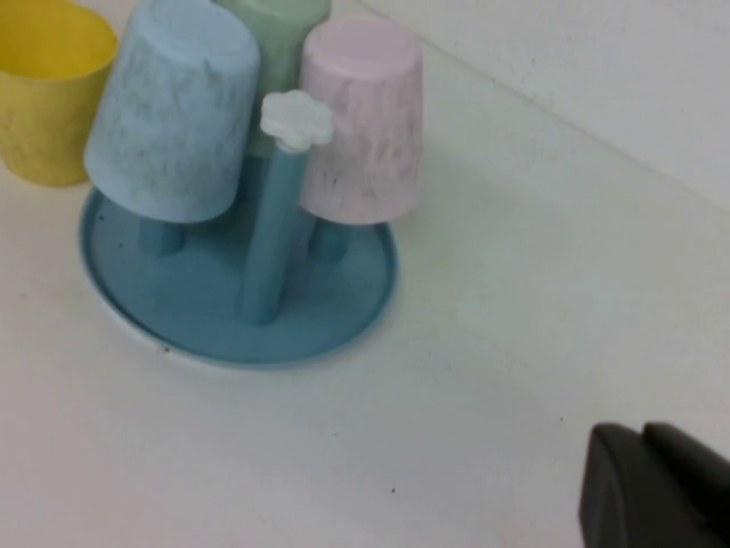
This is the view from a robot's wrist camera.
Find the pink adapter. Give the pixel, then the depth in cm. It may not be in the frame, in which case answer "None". None
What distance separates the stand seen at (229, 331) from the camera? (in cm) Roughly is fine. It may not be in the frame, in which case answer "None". 38
